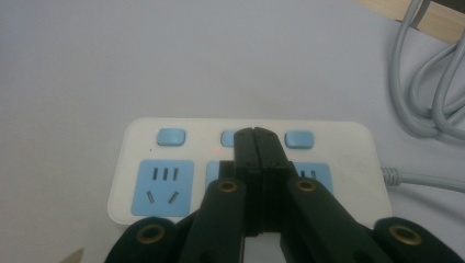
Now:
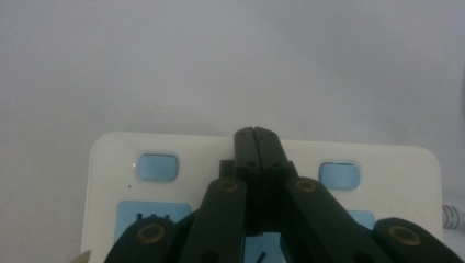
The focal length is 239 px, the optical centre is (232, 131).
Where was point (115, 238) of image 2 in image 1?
[136, 186]
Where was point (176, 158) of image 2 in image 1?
[184, 131]
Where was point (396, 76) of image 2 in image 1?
[339, 94]
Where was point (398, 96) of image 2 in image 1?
[343, 107]
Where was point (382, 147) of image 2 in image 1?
[327, 122]
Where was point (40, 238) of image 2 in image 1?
[67, 212]
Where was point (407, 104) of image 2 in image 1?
[350, 111]
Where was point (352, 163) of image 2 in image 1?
[308, 131]
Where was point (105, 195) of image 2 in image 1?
[132, 156]
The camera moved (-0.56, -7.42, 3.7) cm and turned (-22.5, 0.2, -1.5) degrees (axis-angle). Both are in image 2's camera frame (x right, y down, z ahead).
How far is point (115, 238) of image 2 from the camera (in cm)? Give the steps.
Same point in image 1: (136, 186)
Lens distortion: small
With the camera's turn undone = (136, 186) rotated by (22.5, -0.2, 1.5) degrees = (136, 88)
Parallax in y = 88 - 238 = -150 px
Pixels from centre = 88 - 131 = -43 px
Depth = (focal length * move down - pixels from centre * move ahead) / parallax = (239 * (-7.42) - (-43) * 3.7) / (-150) = (-1773.38 - (-159.1)) / (-150) = -1614.28 / (-150) = 10.8 cm
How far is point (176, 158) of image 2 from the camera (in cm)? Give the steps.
Same point in image 1: (184, 131)
Lens distortion: small
With the camera's turn undone = (184, 131) rotated by (22.5, -0.2, 1.5) degrees = (180, 31)
Parallax in y = 31 - 158 = -127 px
Pixels from centre = 31 - 131 = -100 px
Depth = (focal length * move down - pixels from centre * move ahead) / parallax = (239 * (-7.42) - (-100) * 3.7) / (-127) = (-1773.38 - (-370)) / (-127) = -1403.38 / (-127) = 11.1 cm
